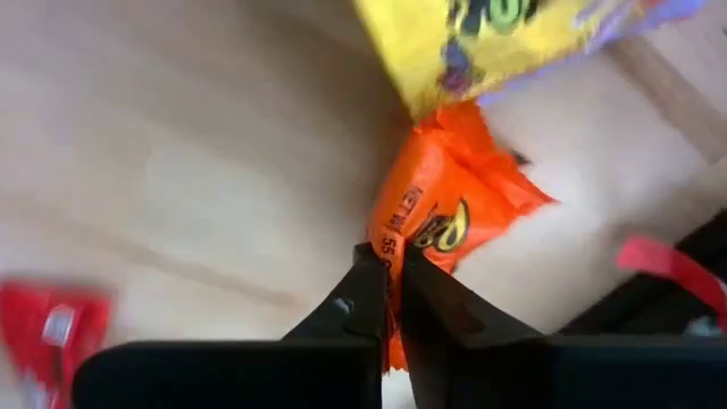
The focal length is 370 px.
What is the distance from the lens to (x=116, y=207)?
4.51 inches

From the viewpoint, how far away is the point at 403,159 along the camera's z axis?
0.320ft

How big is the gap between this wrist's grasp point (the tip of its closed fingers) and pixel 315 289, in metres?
0.047

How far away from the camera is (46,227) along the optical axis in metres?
0.117

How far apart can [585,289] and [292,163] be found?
133 millimetres

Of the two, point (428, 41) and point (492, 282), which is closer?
point (428, 41)

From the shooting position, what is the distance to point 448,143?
94 mm

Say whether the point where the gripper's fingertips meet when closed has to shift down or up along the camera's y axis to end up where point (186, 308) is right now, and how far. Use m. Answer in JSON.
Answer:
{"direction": "down", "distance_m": 0.023}

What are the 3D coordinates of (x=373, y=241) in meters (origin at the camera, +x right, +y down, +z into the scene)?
(0.003, 0.011, 0.104)

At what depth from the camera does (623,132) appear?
11.2cm

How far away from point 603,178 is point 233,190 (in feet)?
0.395

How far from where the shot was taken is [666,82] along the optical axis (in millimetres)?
104

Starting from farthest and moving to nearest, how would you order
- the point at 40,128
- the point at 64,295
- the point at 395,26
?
the point at 64,295 → the point at 40,128 → the point at 395,26

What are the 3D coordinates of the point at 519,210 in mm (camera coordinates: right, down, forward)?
(48, 2, 111)

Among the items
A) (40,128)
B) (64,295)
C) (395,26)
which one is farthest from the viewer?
(64,295)

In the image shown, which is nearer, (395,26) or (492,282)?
(395,26)

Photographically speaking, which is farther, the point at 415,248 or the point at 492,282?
the point at 492,282

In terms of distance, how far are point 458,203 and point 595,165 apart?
0.176 ft

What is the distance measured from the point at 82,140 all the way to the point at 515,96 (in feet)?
0.395

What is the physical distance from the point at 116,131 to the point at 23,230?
0.052m

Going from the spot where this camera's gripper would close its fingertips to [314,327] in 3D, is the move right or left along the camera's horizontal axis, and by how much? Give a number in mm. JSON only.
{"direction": "left", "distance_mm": 18}

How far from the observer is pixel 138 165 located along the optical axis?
107 millimetres

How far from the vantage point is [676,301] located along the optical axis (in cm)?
14.2

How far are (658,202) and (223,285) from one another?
16.0cm

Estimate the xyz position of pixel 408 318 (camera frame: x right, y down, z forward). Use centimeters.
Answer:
(1.2, 2.8, 9.1)

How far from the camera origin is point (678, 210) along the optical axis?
0.436ft

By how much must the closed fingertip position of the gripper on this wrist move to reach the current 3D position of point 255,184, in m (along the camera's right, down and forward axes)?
(-0.043, -0.024, 0.004)
